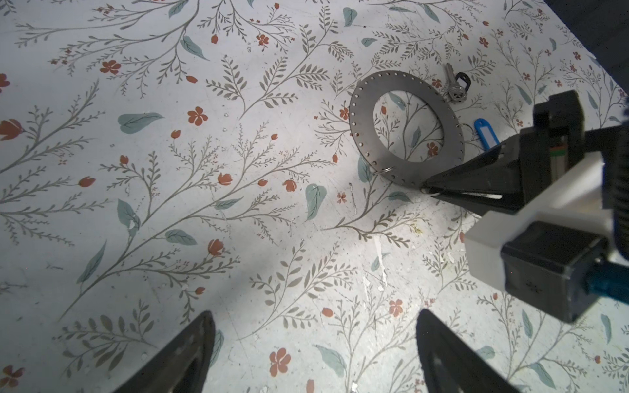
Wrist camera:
- If the photo were flipped vertically, which side would the silvery key located at (449, 74) be on, left or right?
- Right
- In photo terms, if a rope tied to the blue tag located at (486, 131) is pulled leftwards, does the blue tag located at (486, 131) move toward the centre or away from the centre?
- Toward the centre
